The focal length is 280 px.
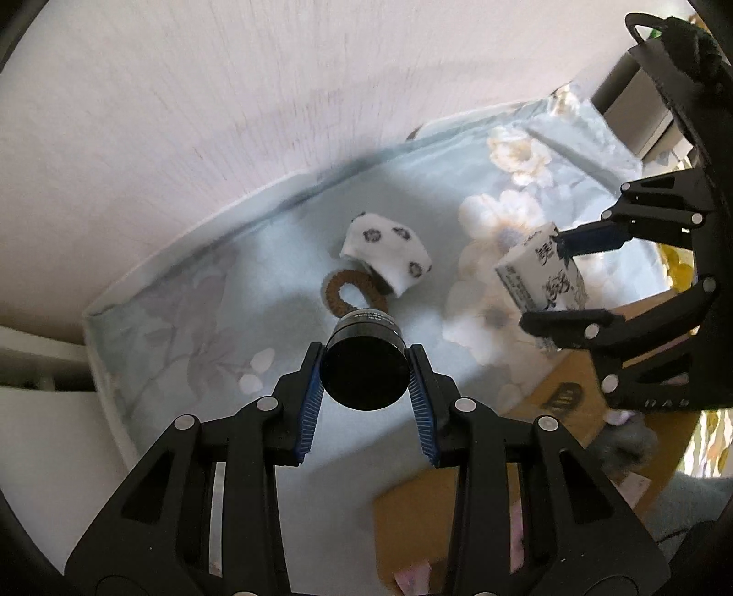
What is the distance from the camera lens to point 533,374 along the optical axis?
198mm

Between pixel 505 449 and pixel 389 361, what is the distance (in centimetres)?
5.5

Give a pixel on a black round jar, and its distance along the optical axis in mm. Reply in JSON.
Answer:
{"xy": [363, 374], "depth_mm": 108}

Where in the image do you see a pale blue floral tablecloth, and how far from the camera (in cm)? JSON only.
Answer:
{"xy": [206, 293], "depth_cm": 22.7}

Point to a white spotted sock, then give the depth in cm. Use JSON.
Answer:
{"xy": [390, 256], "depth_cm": 19.7}

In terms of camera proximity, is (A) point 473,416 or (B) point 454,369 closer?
(A) point 473,416

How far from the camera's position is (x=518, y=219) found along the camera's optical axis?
0.24 m

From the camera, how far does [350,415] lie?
0.20m

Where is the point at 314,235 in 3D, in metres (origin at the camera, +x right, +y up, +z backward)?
(-0.043, 0.059, -0.239)

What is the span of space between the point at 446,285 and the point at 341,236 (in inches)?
3.84

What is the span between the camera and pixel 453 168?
0.844 feet

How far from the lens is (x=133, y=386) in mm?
203

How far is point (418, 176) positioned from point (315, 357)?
8.58 inches

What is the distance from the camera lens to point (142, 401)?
0.655 feet

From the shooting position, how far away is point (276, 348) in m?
0.21

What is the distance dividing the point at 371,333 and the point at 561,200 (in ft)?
0.95

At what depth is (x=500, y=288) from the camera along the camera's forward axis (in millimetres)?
221

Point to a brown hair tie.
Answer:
(350, 293)

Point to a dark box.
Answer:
(637, 109)

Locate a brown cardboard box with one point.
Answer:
(420, 515)

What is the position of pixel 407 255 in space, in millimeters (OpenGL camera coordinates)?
(31, 35, -200)

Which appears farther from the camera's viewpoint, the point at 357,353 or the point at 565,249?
the point at 565,249

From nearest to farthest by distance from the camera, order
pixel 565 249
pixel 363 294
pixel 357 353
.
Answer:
pixel 357 353 < pixel 565 249 < pixel 363 294
